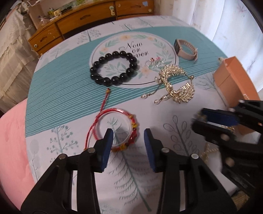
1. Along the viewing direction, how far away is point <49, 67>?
approximately 8.8 in
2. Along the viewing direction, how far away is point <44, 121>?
approximately 6.0 in
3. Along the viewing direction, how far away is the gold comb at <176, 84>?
approximately 6.4 in
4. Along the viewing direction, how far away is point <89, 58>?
approximately 8.2 in
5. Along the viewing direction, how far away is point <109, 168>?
approximately 4.6 in
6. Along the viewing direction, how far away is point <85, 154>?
approximately 2.7 in
